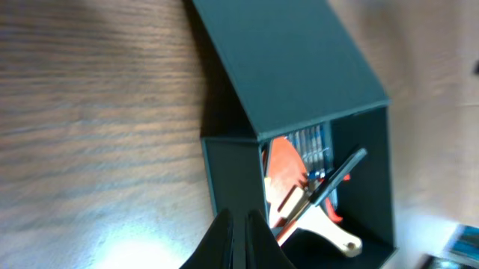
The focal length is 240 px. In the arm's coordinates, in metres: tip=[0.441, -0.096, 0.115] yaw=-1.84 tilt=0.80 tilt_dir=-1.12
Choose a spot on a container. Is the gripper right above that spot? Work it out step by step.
Container: pixel (224, 175)
Where the gripper would land: (142, 180)
Gap right in the picture ≈ 0.060 m
Gap up in the picture ≈ 0.002 m
Picture right, in the arm's axes = (cos(yaw), sin(yaw)) = (cos(-1.84), sin(-1.84)) = (-0.266, -0.964)
Picture up, in the arm's axes = (-sin(yaw), cos(yaw)) = (0.964, -0.266)
Move = gap right * picture right + gap up * picture up = 0.060 * (-0.266, -0.964) + 0.002 * (0.964, -0.266) = (-0.014, -0.058) m
Goal = tip + move = (0.441, -0.096) + (-0.014, -0.058) = (0.427, -0.154) m
Length of the move = sqrt((-0.014)^2 + (-0.058)^2) = 0.060 m
Lined up (within 0.02 m)? 0.060 >= 0.02, so no
